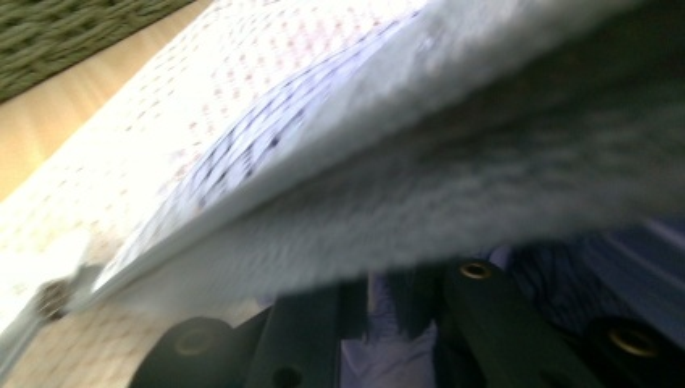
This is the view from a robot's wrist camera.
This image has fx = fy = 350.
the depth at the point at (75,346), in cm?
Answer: 10.3
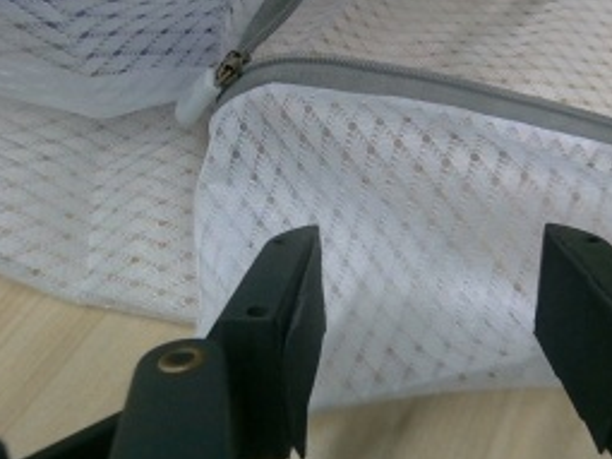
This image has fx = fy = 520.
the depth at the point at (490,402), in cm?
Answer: 12.1
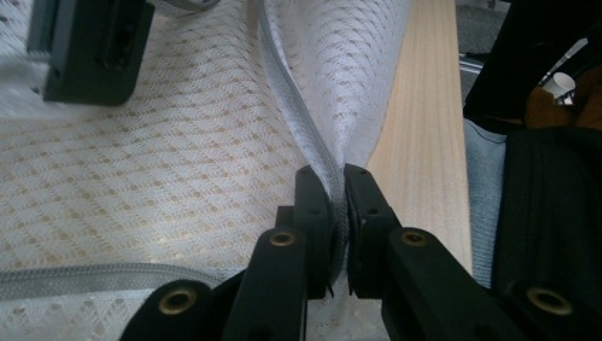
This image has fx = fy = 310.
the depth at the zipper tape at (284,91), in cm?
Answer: 12.1
